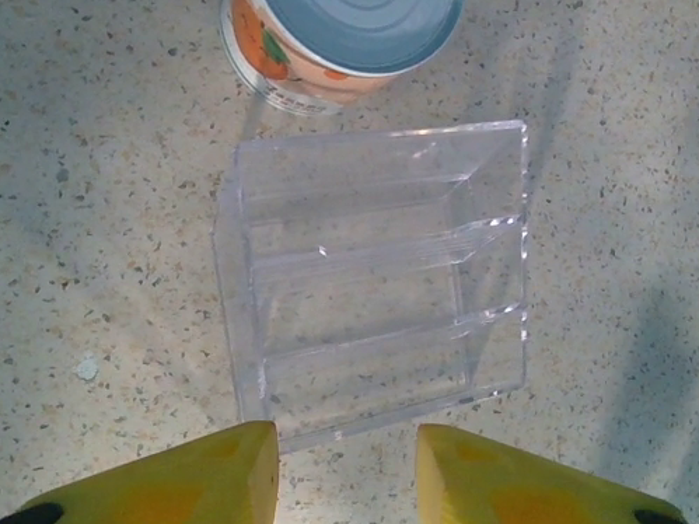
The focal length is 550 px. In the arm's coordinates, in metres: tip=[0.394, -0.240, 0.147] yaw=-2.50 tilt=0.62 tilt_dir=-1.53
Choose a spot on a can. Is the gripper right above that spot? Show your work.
Can: at (336, 3)
Where the gripper would land: (224, 346)
Gap right in the image ≈ 0.025 m
Gap up in the image ≈ 0.114 m
Image right, in the arm's axes = (cos(yaw), sin(yaw)) = (cos(-2.50), sin(-2.50)) = (-0.801, -0.598)
Image up, in the arm's axes = (-sin(yaw), cos(yaw)) = (0.598, -0.801)
Move = gap right × image right + gap up × image up = 0.025 × (-0.801, -0.598) + 0.114 × (0.598, -0.801) = (0.048, -0.106) m
New position = tip + move = (0.394, -0.240) + (0.048, -0.106) = (0.442, -0.346) m
Length of the move = √(0.048² + (-0.106)²) = 0.116 m
Lined up (within 0.02 m)? 0.116 ≥ 0.02, so no
